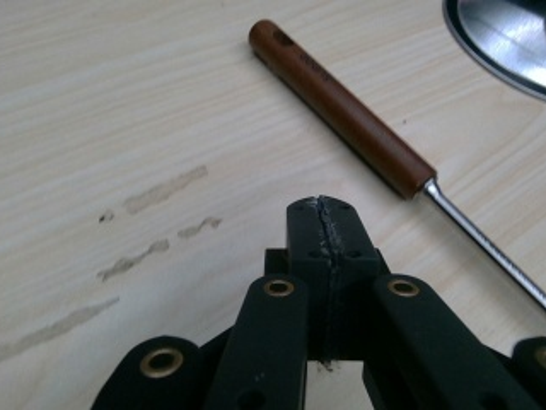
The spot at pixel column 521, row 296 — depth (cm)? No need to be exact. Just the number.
15
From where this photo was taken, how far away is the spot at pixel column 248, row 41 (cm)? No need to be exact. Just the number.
22
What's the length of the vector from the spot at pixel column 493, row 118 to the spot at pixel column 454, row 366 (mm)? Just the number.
186
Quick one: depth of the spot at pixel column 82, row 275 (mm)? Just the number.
146
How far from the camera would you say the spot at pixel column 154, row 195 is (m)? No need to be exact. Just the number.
0.16
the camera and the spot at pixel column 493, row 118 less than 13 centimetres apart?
no
